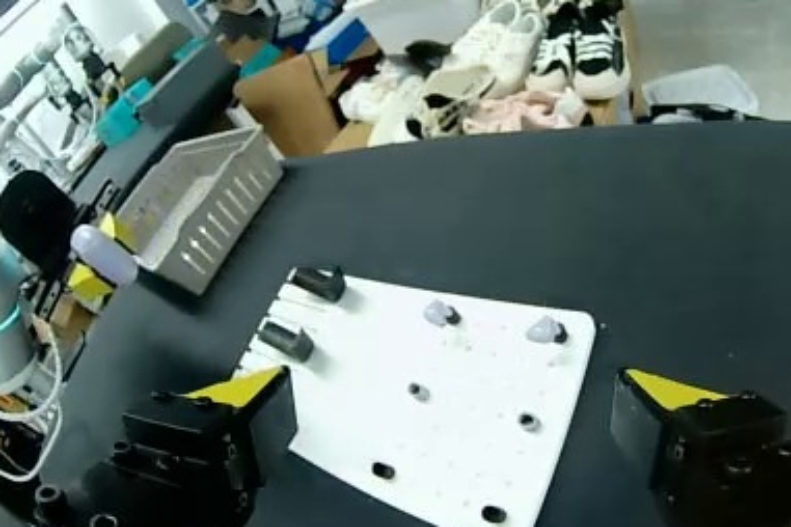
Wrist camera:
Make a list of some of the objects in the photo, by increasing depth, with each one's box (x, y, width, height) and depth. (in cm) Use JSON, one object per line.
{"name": "gray plastic basket", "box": [116, 129, 166, 166], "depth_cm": 67.3}
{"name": "black and white sneaker", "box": [571, 8, 58, 94], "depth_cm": 77.3}
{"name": "black and white sneaker", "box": [525, 2, 56, 91], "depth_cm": 84.4}
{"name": "white shoe", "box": [484, 12, 60, 86], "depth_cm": 92.2}
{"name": "cardboard box", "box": [235, 56, 103, 100], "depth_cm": 161.4}

